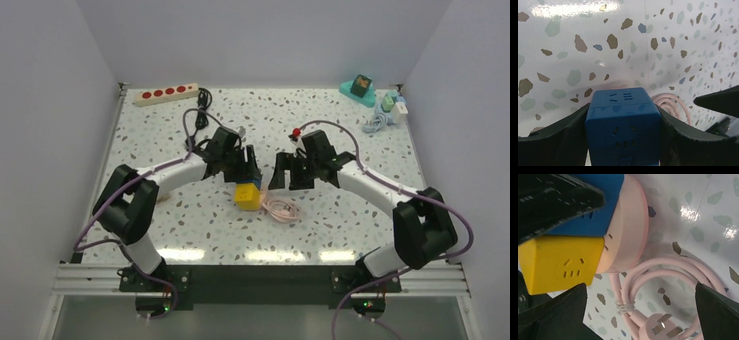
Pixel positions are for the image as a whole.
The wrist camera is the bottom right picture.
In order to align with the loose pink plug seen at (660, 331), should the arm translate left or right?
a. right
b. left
a. right

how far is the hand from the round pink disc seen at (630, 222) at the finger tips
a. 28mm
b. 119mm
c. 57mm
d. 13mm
c. 57mm

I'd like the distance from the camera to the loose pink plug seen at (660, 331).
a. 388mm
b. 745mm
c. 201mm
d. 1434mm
c. 201mm

